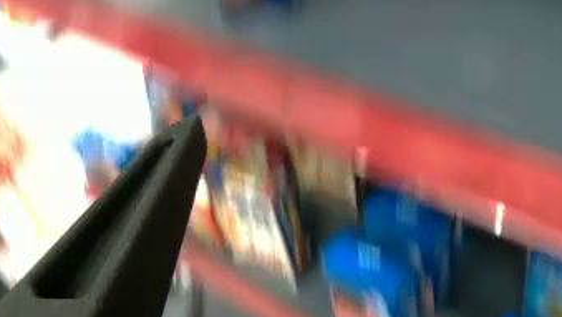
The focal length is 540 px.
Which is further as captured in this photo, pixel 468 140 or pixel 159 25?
pixel 159 25

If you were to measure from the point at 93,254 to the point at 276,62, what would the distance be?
29.0cm

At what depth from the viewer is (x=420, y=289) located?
57.1 centimetres

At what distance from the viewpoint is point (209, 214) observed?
0.744m

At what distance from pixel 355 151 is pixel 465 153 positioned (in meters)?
0.076

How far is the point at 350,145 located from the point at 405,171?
4.1 cm

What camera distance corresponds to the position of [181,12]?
1.465 ft

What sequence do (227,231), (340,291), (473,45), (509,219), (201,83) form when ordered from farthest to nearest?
(227,231) > (340,291) > (201,83) > (473,45) > (509,219)

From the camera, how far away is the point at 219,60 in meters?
0.402

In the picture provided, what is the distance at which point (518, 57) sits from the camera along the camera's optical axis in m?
0.315

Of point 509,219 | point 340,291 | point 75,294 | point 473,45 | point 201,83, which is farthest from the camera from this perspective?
point 340,291

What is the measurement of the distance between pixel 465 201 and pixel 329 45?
145 millimetres

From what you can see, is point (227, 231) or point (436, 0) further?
point (227, 231)

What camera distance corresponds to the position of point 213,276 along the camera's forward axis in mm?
783

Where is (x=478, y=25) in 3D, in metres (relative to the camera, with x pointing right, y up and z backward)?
(0.134, 0.090, -0.350)

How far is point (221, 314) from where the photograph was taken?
1148 millimetres

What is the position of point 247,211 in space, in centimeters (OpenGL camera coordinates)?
(-3.7, -6.5, -67.7)

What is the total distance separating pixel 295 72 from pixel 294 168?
1.567 feet

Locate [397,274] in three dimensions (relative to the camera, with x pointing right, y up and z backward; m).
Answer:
(0.118, -0.118, -0.538)

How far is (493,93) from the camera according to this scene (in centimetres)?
29.6

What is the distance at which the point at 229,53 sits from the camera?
393 mm

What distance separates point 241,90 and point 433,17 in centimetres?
14.6
